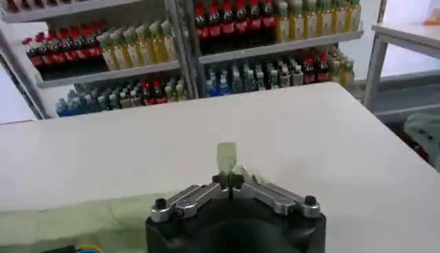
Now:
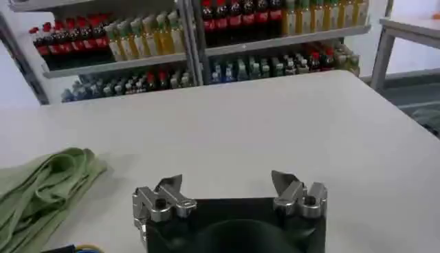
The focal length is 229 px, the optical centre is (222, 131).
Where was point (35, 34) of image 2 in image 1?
[28, 44]
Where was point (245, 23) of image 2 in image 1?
[238, 31]
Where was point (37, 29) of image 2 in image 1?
[30, 40]
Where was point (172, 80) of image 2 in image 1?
[166, 88]
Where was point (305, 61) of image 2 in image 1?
[299, 67]
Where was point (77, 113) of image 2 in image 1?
[65, 130]
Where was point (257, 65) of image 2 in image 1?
[251, 72]
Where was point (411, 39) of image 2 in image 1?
[403, 46]
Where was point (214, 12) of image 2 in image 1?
[207, 20]
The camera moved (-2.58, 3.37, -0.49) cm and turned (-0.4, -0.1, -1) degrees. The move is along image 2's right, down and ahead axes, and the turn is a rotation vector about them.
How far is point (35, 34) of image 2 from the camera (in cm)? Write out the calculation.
In image 1: (28, 44)
Lens distortion: small
Corrected for the turn = (28, 44) rotated by (0.4, 0.1, 1) degrees = (30, 39)
Shift in x = 30 - 35 = -5 px, too small to triangulate
Depth by eye ≈ 126.5 cm
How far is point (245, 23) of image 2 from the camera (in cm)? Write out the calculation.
In image 1: (238, 31)
Lens distortion: small
Corrected for the turn = (238, 31) rotated by (0.4, 0.1, 1) degrees = (240, 29)
Shift in y = 29 - 23 = 6 px, too small to triangulate
Depth by eye ≈ 121.2 cm
